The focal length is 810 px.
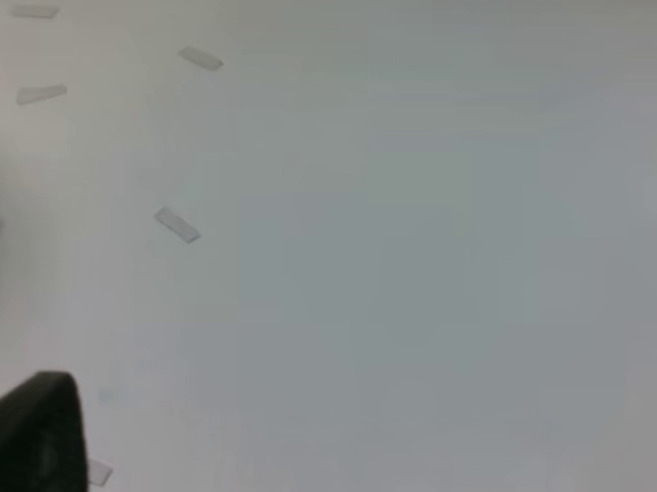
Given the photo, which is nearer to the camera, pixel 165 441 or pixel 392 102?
pixel 165 441

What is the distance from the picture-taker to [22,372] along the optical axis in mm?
413

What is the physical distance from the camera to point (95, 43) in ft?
1.886

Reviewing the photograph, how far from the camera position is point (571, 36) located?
571 mm

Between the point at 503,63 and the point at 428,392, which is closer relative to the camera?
the point at 428,392

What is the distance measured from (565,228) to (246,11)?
11.43 inches

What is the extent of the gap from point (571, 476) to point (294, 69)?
1.055 feet

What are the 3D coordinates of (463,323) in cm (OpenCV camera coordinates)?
(7.0, 4.1, 42.1)

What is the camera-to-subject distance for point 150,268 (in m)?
0.447

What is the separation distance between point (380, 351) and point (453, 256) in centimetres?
7.5

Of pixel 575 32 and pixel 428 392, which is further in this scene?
pixel 575 32

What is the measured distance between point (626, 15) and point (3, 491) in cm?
58.4

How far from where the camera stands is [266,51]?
22.31 inches

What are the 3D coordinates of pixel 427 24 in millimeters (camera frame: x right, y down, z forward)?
(72, -161, 583)

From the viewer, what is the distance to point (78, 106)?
0.531 m

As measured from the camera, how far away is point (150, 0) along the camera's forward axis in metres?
0.607

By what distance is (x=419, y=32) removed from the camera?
57.7cm

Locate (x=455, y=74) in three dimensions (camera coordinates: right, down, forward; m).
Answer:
(0.087, -0.118, 0.548)

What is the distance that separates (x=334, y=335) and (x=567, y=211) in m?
0.160

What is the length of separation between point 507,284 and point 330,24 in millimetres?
253

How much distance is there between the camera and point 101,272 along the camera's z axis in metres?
0.447
